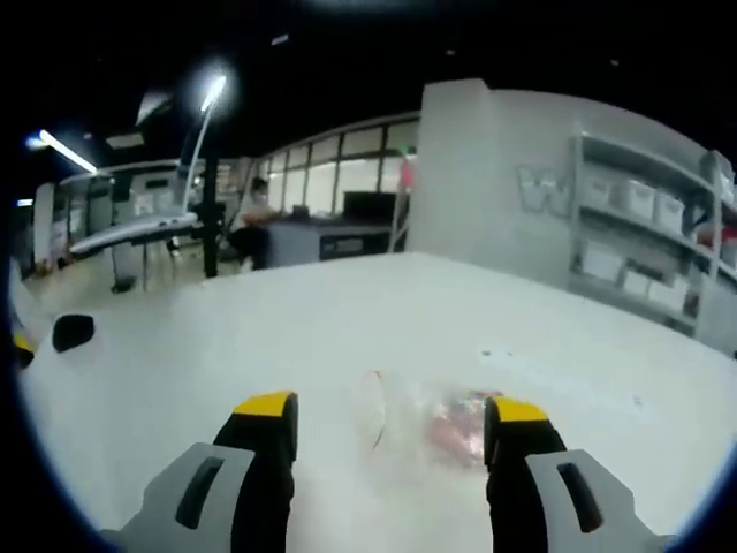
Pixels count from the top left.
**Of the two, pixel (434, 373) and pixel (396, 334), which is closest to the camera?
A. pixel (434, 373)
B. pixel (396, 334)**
A

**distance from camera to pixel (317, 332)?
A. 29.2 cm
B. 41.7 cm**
A

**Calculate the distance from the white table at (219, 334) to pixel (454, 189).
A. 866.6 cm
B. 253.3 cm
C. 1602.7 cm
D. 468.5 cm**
B

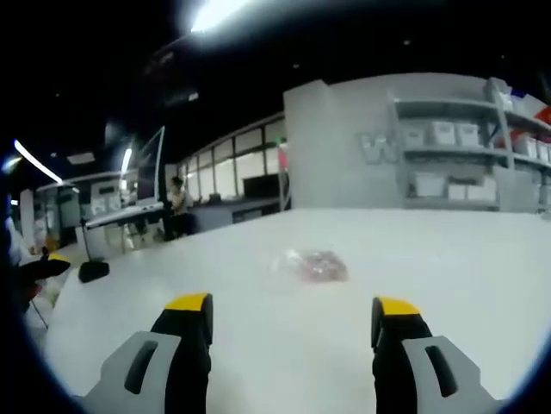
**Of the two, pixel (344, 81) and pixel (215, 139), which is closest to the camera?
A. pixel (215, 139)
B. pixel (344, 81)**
B

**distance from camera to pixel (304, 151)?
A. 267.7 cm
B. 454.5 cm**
A

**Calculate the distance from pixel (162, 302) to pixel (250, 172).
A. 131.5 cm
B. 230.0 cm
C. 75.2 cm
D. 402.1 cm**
D

